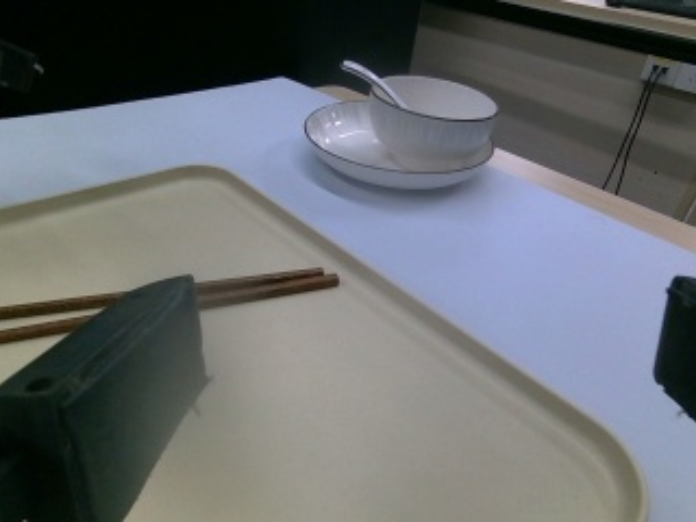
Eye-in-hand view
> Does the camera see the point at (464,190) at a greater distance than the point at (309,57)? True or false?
False
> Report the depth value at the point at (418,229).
363 mm
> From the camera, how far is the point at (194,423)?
214 mm
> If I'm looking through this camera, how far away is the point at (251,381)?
234 mm
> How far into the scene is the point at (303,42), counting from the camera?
1097 mm
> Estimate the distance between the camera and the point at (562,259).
341 mm
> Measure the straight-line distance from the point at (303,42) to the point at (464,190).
830 mm
